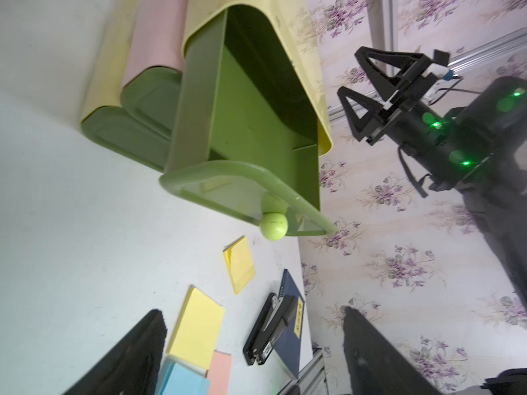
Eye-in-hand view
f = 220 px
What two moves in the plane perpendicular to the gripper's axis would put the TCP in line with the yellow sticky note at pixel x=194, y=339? Left: 9 centimeters, down: 21 centimeters.
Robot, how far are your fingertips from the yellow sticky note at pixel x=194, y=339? Approx. 26 centimeters.
